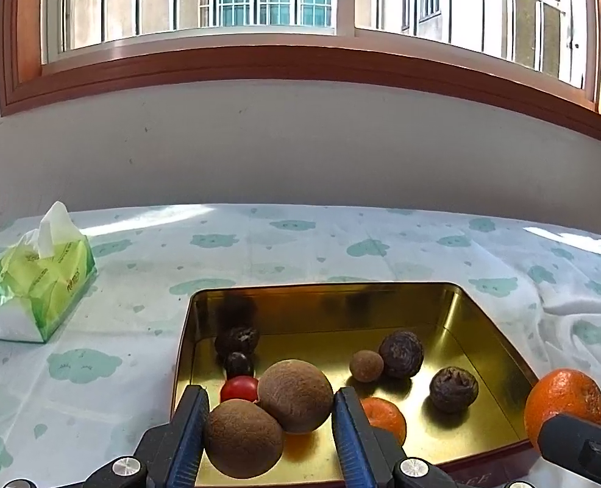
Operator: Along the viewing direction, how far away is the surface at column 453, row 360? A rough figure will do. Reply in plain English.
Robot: Roughly 30 centimetres from the viewpoint.
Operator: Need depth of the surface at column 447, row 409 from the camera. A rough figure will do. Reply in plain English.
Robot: I'd estimate 24 centimetres.
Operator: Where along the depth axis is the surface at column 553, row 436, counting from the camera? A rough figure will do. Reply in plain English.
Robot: Estimated at 10 centimetres.
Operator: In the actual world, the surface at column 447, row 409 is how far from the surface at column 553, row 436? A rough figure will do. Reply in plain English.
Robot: I'd say 15 centimetres.
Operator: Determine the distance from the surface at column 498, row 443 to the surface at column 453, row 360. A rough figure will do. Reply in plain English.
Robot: They're about 9 centimetres apart.
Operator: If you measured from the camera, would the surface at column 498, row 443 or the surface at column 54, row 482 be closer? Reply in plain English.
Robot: The closer one is the surface at column 54, row 482.
